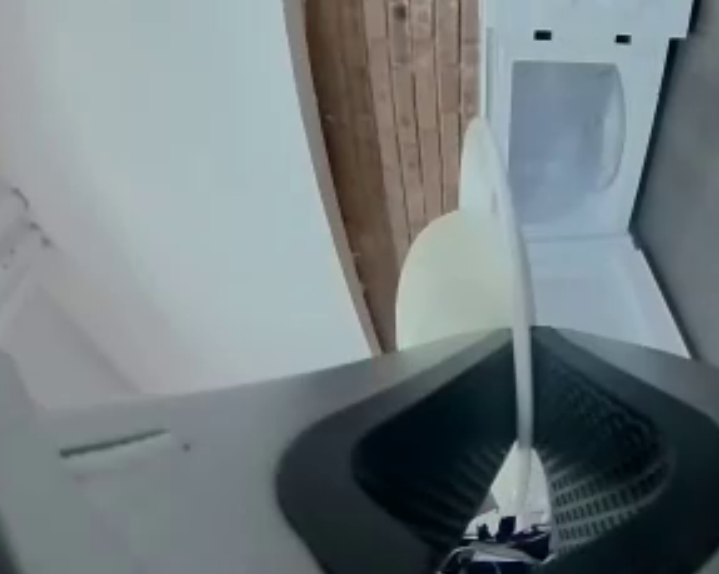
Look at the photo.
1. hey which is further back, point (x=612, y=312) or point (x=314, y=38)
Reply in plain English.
Point (x=314, y=38) lies farther out.
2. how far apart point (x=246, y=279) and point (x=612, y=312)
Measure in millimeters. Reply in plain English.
Around 1186 millimetres, point to point.
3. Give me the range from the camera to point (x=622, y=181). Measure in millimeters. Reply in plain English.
Roughly 443 millimetres.
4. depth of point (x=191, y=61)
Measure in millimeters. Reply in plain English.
Maybe 840 millimetres.
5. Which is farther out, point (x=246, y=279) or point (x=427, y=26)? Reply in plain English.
Point (x=246, y=279), it's more distant.
